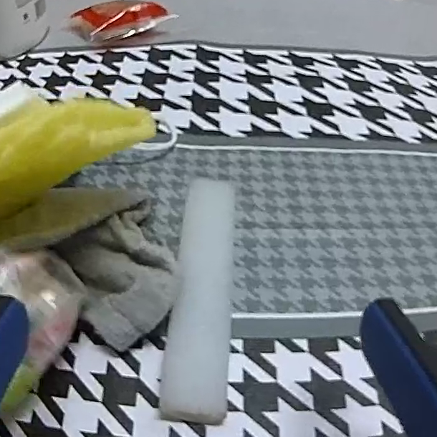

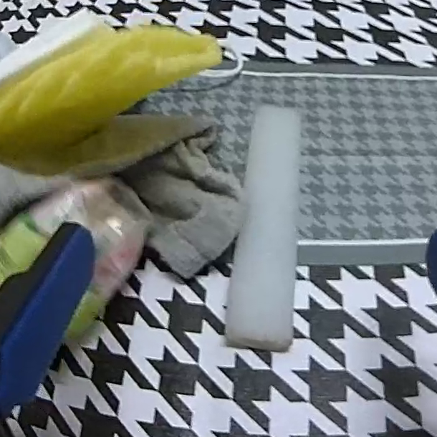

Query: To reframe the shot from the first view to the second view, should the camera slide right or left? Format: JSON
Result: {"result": "left"}
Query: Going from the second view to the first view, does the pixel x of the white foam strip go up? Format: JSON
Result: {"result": "no"}
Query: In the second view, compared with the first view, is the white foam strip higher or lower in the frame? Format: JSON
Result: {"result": "higher"}
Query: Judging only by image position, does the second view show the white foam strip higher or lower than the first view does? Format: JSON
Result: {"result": "higher"}
